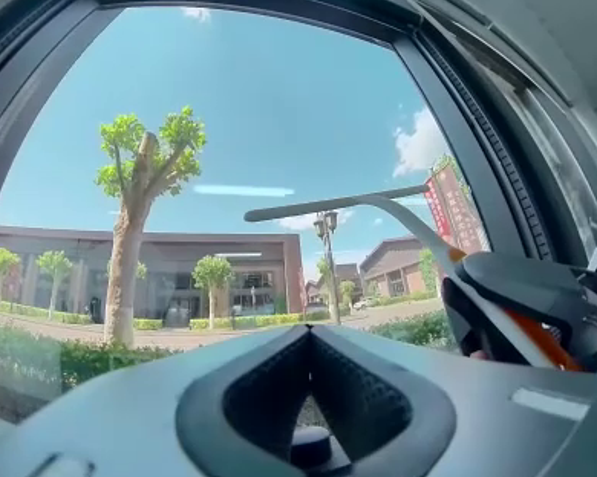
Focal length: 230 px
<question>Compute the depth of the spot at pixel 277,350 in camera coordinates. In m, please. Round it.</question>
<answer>Around 0.09 metres</answer>
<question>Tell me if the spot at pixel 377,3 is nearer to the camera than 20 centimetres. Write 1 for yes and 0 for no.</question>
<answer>0</answer>
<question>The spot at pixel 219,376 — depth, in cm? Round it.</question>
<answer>Around 7 centimetres</answer>
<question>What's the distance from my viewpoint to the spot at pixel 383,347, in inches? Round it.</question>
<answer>Around 3 inches</answer>
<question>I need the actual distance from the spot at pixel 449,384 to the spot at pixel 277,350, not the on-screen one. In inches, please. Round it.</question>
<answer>Around 2 inches</answer>
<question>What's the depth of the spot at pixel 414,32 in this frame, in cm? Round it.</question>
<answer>Around 38 centimetres</answer>
